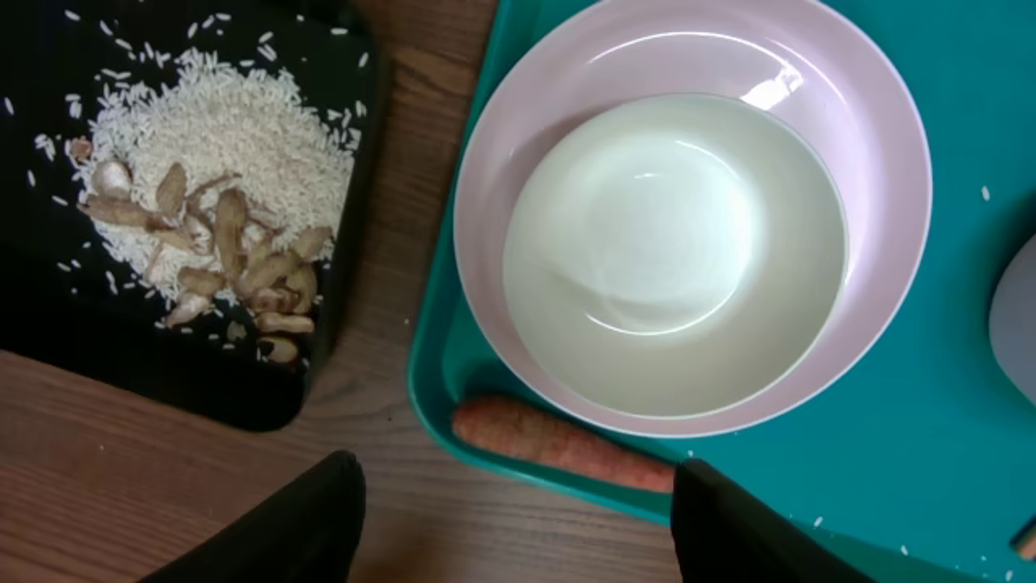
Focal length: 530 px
Measure the width of the white bowl from the image.
Answer:
4.8 inches
Camera-to-white bowl range?
Answer:
8.9 inches
camera to the orange carrot distance pls
Answer:
9.6 inches
